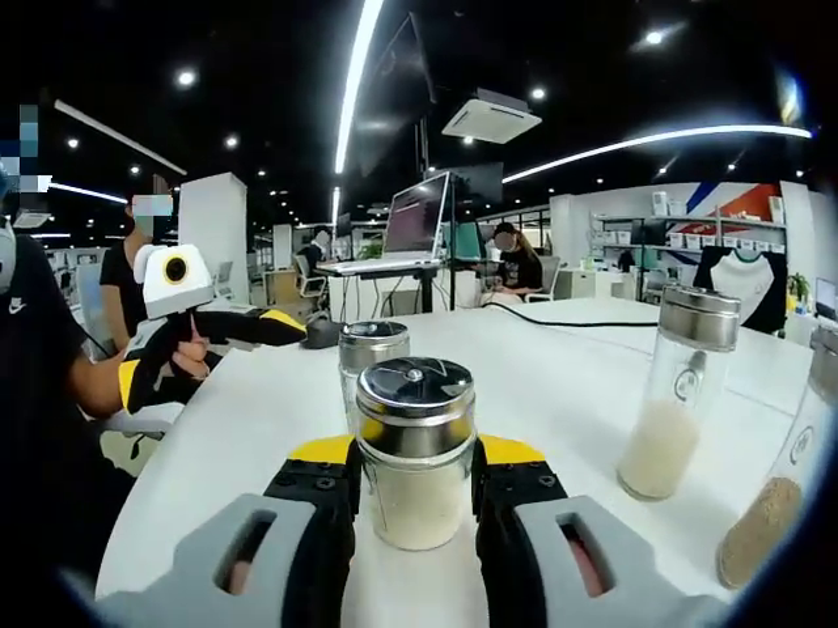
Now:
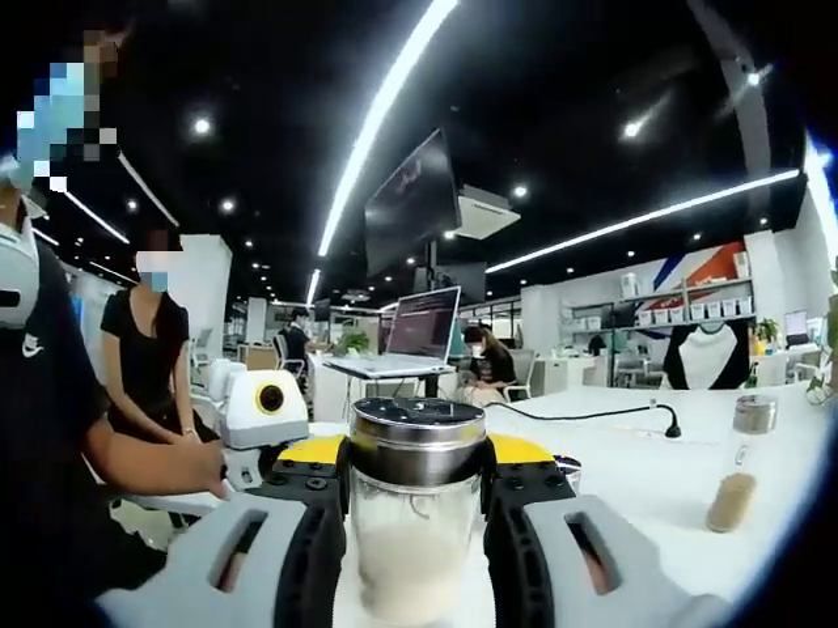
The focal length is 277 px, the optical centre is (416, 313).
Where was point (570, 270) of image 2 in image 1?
[599, 180]
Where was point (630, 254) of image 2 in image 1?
[661, 171]
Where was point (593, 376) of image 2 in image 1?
[622, 292]
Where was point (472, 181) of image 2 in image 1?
[486, 84]
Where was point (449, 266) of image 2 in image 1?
[464, 167]
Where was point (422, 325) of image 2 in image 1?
[413, 218]
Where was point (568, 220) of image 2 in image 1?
[594, 128]
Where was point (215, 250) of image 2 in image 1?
[228, 187]
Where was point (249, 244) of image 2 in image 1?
[262, 173]
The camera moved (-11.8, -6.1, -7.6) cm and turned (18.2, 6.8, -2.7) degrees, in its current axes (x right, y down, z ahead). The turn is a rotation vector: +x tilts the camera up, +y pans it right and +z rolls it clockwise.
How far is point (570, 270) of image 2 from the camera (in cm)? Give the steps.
Same point in image 1: (599, 180)
Lens distortion: too large to triangulate
Depth ≈ 512.4 cm
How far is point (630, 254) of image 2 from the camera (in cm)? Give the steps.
Same point in image 1: (661, 171)
Lens distortion: too large to triangulate
Depth ≈ 399.6 cm
